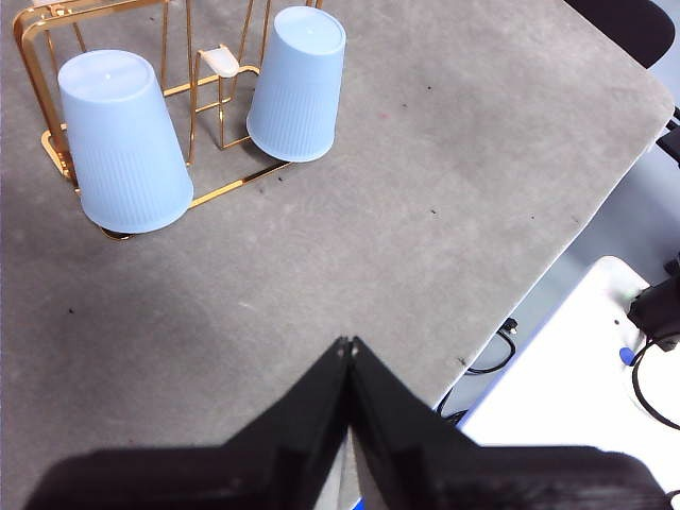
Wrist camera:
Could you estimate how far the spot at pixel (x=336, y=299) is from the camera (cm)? ~44.0 cm
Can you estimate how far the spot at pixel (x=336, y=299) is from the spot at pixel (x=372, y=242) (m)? ~0.074 m
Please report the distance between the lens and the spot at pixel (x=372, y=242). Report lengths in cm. ~47.8 cm
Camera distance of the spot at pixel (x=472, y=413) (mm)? ~430 mm
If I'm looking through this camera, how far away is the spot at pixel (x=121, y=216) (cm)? ~35.5 cm
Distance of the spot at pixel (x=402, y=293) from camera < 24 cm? no
